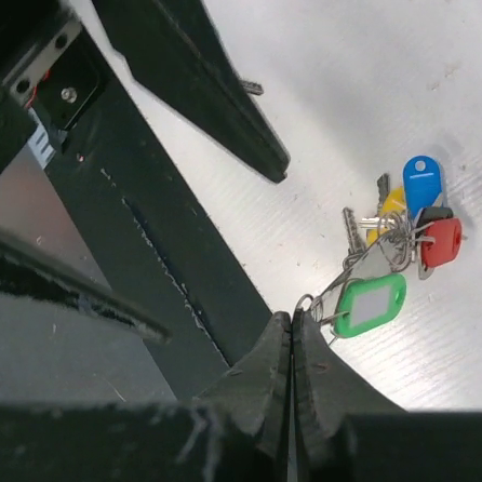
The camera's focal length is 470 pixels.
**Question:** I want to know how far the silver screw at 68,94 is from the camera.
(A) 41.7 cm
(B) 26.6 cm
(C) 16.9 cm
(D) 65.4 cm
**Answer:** (A) 41.7 cm

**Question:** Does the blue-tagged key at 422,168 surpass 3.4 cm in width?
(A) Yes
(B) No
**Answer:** (B) No

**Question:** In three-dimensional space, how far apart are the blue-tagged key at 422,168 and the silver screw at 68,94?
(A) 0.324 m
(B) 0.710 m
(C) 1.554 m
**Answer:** (A) 0.324 m

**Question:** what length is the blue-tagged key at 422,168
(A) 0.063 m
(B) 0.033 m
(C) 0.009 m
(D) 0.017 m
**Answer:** (B) 0.033 m

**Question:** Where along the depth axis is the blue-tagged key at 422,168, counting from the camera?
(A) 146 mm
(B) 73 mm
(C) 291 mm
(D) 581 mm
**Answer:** (C) 291 mm

